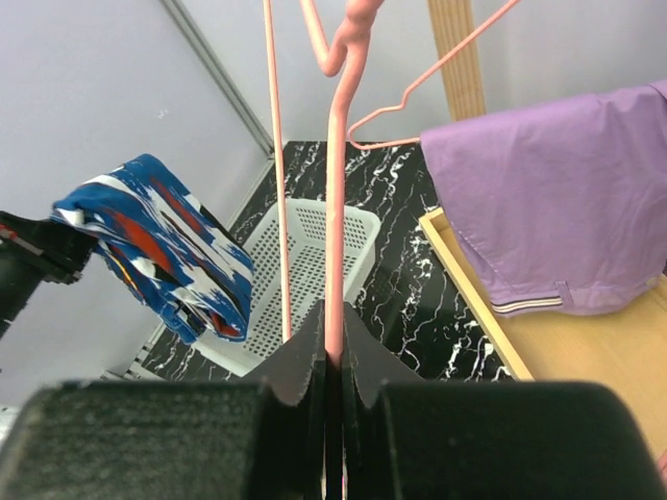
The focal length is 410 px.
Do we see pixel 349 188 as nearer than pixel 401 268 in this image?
No

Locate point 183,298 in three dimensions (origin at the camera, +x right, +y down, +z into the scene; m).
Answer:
(-0.189, 0.054, 0.500)

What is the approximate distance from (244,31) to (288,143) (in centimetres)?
33.1

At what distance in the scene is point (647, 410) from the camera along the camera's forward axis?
49.9cm

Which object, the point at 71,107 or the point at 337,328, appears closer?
the point at 337,328

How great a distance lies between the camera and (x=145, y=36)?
86.8 cm

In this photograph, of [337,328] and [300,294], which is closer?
[337,328]

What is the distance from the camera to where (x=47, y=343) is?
2.669ft

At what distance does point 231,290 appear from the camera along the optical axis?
554 mm

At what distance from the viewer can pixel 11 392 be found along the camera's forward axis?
77.6 centimetres

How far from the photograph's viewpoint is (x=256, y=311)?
83.9cm

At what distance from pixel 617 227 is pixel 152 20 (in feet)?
3.136

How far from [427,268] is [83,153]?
713mm

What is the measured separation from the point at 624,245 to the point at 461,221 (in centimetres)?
17.5

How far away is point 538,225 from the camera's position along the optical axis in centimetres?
45.4

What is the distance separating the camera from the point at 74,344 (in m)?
0.856

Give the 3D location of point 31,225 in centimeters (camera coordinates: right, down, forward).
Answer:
(-31.3, -3.0, 41.3)

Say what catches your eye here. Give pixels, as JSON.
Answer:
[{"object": "pink wire hanger", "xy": [335, 188]}]
